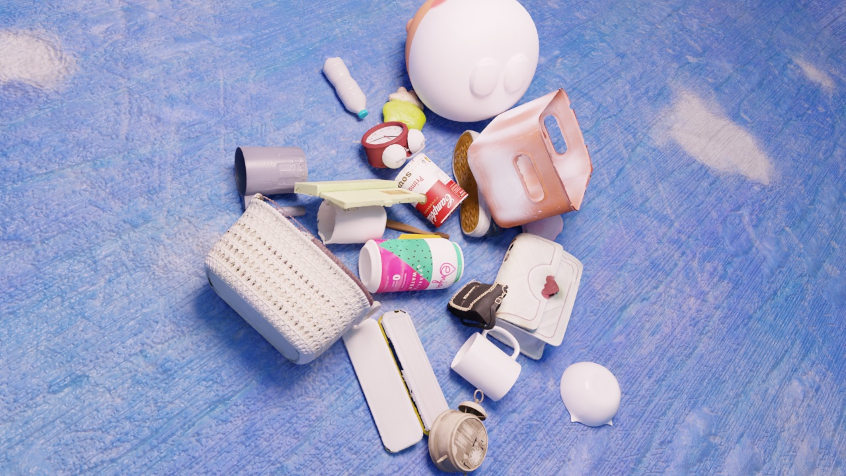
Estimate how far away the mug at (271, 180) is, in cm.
102.1
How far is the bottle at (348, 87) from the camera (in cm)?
119.4
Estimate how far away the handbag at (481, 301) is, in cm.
103.2
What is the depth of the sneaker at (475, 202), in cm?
118.6
